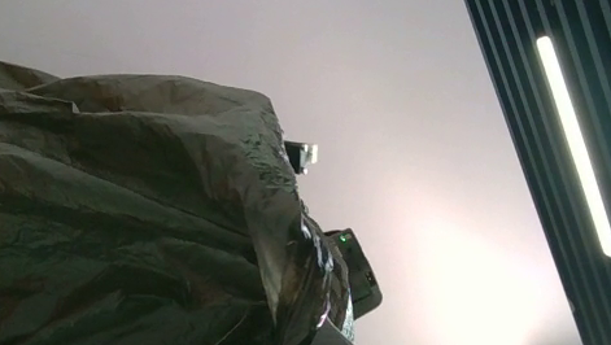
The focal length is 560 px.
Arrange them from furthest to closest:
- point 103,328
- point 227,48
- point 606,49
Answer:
point 606,49 → point 227,48 → point 103,328

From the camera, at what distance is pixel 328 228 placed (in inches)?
33.81

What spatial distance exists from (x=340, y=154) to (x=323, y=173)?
0.123 ft

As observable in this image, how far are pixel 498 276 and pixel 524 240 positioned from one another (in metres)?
0.071

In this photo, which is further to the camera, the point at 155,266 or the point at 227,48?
the point at 227,48

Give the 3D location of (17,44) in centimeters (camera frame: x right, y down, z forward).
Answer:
(-41.6, -18.3, 80.5)

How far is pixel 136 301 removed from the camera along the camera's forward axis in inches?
7.28

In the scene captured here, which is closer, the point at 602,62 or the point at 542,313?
the point at 542,313

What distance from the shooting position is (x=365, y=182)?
2.829 ft

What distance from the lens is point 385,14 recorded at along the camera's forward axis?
33.33 inches

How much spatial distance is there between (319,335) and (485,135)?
82.7cm

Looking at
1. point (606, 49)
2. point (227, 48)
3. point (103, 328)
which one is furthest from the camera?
point (606, 49)

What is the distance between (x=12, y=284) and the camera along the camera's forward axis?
0.627 ft

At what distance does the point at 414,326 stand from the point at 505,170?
0.935ft

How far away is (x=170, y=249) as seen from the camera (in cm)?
18.3

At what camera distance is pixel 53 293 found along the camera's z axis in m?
0.189

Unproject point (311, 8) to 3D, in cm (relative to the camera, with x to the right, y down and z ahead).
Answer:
(0.8, -23.8, 83.7)

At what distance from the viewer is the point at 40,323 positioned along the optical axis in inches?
7.39

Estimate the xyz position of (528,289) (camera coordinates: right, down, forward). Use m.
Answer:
(0.361, 0.191, 0.898)

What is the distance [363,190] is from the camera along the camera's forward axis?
2.832 feet

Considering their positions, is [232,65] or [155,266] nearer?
[155,266]

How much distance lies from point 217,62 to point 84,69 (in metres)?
0.192

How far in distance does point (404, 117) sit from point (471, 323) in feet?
1.153
